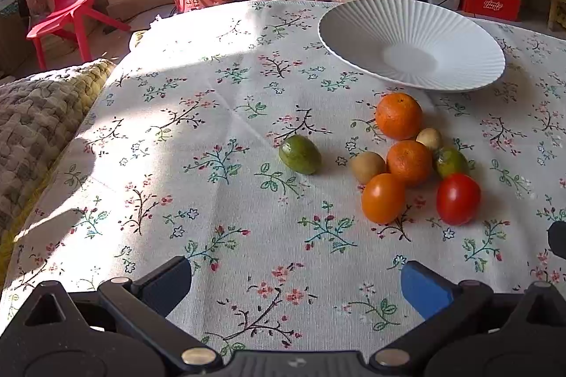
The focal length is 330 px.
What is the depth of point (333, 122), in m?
0.29
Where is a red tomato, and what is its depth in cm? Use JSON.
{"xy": [457, 199], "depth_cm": 20.7}
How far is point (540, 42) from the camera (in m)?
0.40
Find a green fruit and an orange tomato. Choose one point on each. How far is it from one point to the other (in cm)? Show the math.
Green fruit: pixel (451, 162), depth: about 22.9 cm
Orange tomato: pixel (383, 198), depth: about 21.5 cm
Offset across the image: about 6.5 cm
Depth offset = 22.9 - 21.5 = 1.4 cm
Distance = sqrt(offset across the image^2 + depth offset^2) = sqrt(6.5^2 + 1.4^2) = 6.6 cm
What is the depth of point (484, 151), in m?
0.26
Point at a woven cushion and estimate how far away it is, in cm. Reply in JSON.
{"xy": [20, 132], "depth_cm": 27.2}
